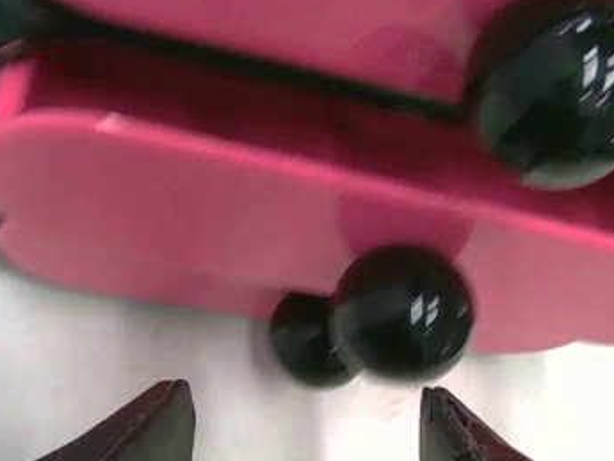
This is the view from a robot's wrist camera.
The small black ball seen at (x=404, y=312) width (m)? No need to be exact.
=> approximately 0.03m
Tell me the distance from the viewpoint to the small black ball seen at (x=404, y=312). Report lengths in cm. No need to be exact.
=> approximately 16cm
